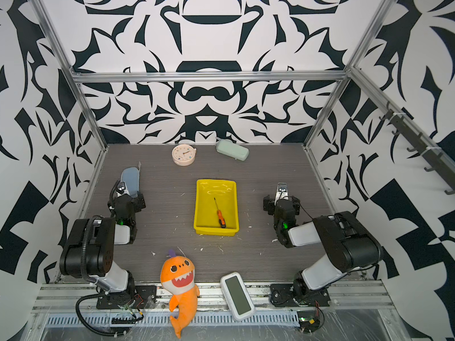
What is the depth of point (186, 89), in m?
1.029
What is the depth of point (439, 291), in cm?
60.8
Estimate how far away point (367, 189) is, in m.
0.852
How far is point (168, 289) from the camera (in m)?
0.716
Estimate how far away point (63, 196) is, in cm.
93.9
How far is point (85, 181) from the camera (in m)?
1.101
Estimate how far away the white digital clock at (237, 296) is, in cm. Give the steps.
Real span ≈ 7.8 cm
Edge pixels: (226, 300), (248, 292)
Span in pixels = sqrt((248 - 226)^2 + (300 - 292)^2) = 23 px
Focal length ≈ 220 px
Distance = focal length * real span / span in pixels = 220 * 7.8 / 23 = 74.6 cm
